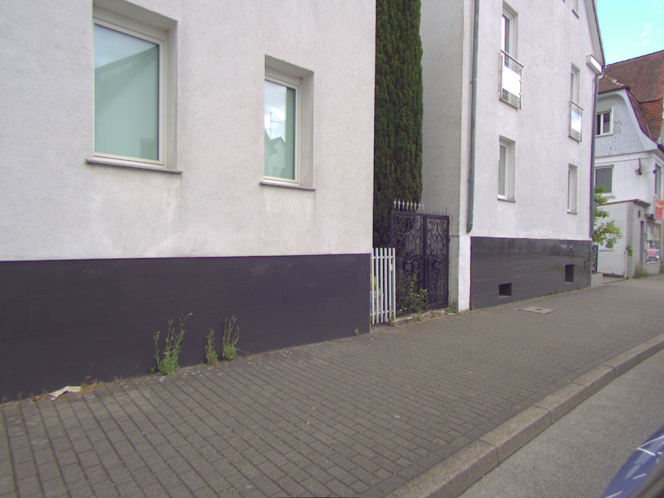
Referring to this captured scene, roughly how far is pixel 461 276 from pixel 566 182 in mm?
6261

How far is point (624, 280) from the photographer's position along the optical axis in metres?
16.7

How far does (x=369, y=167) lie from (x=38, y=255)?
5.41 m

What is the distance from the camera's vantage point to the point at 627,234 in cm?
1912

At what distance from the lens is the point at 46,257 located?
11.2ft

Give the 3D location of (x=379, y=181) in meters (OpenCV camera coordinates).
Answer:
(0.87, -1.19, 7.56)

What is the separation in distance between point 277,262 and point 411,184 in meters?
3.51

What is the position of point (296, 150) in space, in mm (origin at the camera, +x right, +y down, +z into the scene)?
(-475, -1286, 5539)

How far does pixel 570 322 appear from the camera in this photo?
7543mm

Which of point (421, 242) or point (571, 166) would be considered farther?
point (571, 166)

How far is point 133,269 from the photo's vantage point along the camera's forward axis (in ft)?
12.7

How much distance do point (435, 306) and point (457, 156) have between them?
114 inches

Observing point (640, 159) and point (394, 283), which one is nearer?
point (394, 283)

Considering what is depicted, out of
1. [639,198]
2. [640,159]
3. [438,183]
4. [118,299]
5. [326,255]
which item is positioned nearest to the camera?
[118,299]

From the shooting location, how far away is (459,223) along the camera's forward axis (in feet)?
27.1

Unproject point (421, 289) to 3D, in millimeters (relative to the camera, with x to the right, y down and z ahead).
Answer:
(1647, 727, 7658)

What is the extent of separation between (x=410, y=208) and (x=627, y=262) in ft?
54.6

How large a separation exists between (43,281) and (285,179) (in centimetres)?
294

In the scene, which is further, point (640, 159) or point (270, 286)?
point (640, 159)

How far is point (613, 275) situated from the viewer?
62.1 ft

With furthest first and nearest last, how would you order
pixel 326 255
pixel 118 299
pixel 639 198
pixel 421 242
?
1. pixel 639 198
2. pixel 421 242
3. pixel 326 255
4. pixel 118 299

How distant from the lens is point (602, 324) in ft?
24.5

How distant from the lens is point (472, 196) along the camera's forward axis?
27.0 ft
